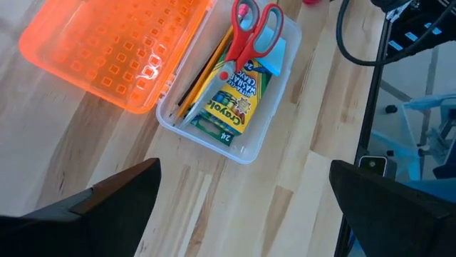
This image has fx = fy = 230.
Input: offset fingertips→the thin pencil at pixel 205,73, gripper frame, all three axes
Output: Left 4.2 cm, up 2.3 cm, forward 20.9 cm.
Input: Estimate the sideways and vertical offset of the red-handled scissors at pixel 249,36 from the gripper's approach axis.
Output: Right 1.5 cm, up 6.8 cm.
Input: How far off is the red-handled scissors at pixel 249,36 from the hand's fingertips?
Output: 22.9 cm.
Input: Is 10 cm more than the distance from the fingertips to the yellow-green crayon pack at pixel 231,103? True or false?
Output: False.
